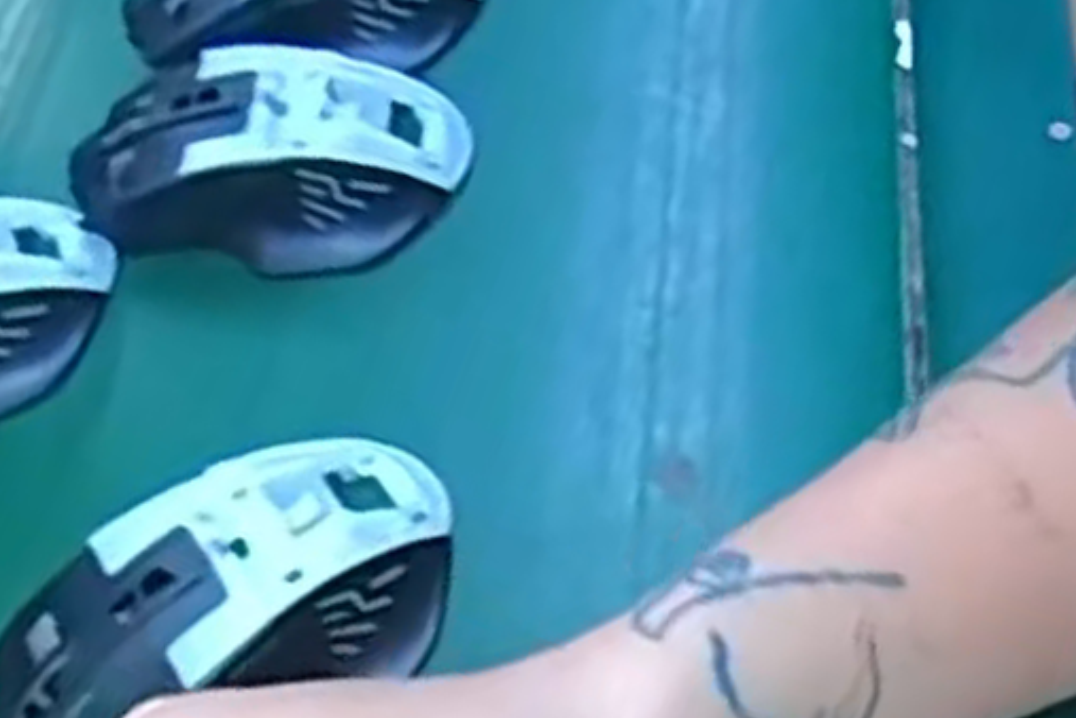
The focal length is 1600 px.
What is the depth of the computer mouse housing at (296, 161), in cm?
47.5
